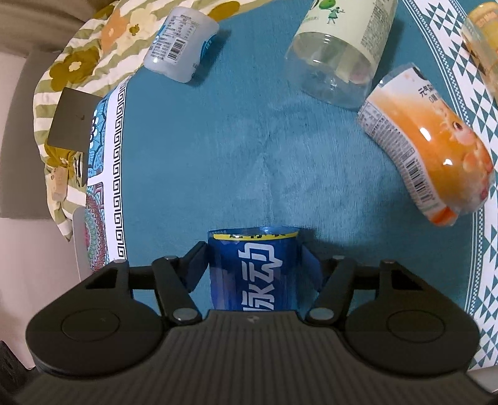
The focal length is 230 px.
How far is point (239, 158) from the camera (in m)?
0.205
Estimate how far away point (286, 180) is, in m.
0.184
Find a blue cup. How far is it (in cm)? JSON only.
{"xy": [253, 263], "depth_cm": 11.7}
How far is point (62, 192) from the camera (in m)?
0.820
